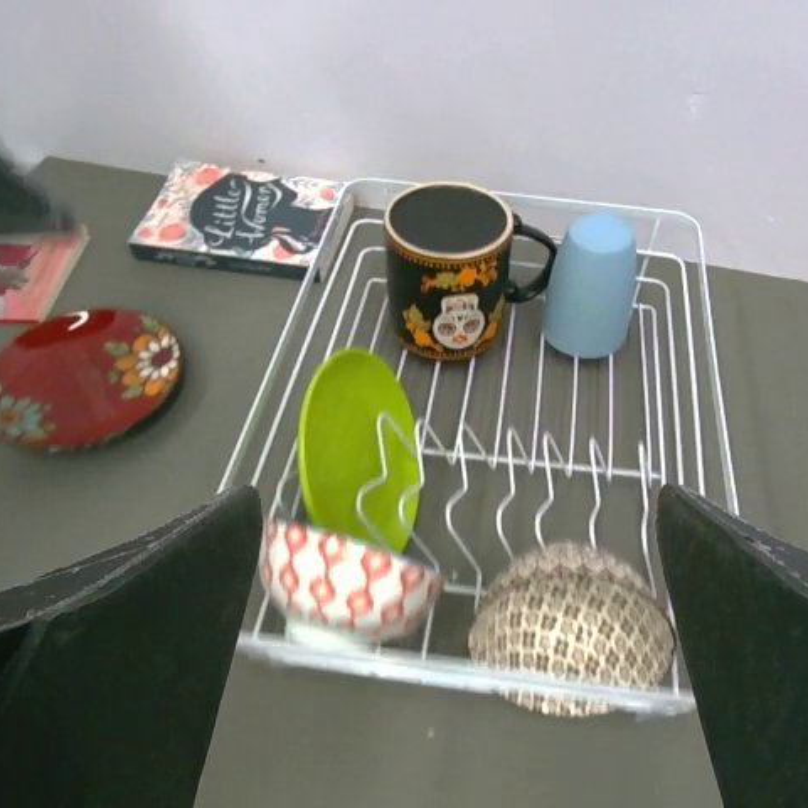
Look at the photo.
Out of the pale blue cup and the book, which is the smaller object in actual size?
pale blue cup
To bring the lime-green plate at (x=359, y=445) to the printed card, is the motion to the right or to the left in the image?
left
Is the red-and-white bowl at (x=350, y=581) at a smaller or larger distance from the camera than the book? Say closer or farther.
closer
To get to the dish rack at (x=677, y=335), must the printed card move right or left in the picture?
right
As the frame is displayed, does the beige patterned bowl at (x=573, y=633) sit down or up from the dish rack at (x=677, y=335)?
down
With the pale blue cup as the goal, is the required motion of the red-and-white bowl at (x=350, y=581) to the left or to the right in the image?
right
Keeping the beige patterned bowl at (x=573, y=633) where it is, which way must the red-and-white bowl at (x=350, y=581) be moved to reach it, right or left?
right
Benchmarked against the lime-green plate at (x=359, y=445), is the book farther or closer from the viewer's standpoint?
farther
